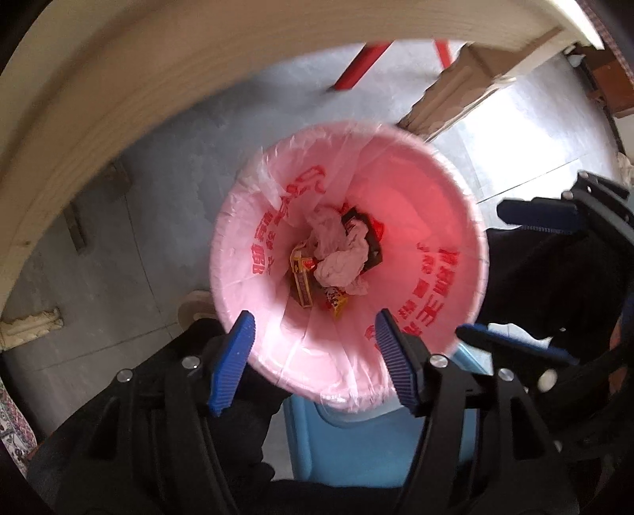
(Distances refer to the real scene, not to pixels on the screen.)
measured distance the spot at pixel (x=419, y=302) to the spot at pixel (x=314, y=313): 16.3 cm
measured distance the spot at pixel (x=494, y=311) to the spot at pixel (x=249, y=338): 34.3 cm
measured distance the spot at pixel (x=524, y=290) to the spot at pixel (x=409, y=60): 60.3 cm
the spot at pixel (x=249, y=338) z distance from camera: 11.2 cm
